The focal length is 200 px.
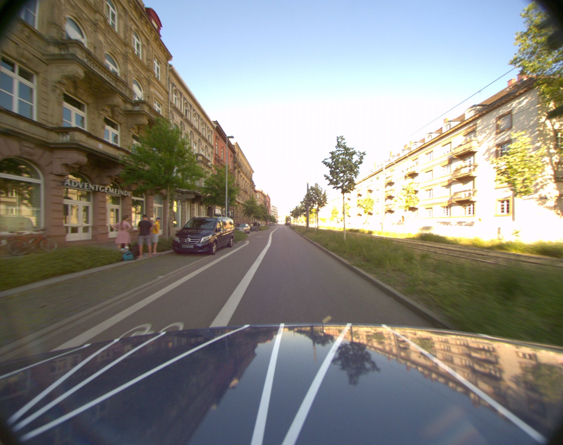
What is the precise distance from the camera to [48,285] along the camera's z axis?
195 inches

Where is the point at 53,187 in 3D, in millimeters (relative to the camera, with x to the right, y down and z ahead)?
(-10972, -1790, 9474)

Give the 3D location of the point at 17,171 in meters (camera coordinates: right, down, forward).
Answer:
(-15.84, -3.16, 11.81)

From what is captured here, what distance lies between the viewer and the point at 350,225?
41389mm

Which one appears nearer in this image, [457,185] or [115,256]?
[115,256]

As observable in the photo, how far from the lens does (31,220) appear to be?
29.6 ft

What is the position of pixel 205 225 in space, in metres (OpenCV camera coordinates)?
(-4.77, 0.07, 12.22)

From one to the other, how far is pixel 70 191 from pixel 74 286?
30.9ft

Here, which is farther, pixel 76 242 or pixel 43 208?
pixel 76 242

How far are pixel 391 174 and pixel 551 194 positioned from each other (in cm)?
2654

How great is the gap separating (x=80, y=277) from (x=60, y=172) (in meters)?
7.38

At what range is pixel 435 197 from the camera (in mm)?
32242

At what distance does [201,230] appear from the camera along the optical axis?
392 inches

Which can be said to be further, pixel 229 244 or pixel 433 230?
pixel 433 230

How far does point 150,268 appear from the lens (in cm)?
716

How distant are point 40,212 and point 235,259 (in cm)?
938

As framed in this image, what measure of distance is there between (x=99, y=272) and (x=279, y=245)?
10.0 m

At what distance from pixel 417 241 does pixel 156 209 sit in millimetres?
22606

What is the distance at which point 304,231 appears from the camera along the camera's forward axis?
2661 cm

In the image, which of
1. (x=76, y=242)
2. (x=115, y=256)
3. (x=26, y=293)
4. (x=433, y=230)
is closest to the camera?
(x=26, y=293)

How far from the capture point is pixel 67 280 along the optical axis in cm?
538

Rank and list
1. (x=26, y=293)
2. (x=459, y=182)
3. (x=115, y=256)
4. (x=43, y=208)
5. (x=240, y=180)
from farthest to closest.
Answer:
1. (x=240, y=180)
2. (x=459, y=182)
3. (x=43, y=208)
4. (x=115, y=256)
5. (x=26, y=293)

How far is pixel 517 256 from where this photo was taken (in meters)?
9.69
